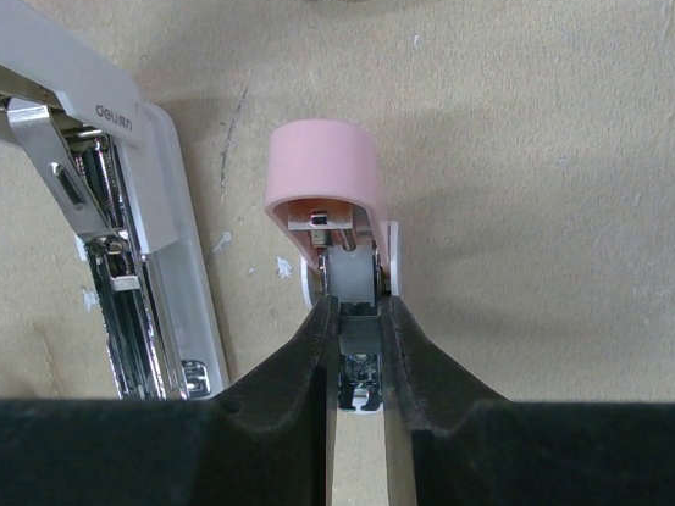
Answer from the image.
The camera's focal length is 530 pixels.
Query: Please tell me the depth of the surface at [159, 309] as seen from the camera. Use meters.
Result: 0.160 m
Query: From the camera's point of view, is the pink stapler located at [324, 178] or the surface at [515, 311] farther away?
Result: the surface at [515, 311]
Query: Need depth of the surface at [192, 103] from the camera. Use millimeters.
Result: 167 mm
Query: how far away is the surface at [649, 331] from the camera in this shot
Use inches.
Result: 6.5 in
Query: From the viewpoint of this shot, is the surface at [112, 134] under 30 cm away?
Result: yes
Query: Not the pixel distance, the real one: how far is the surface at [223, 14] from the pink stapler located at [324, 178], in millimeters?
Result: 91 mm
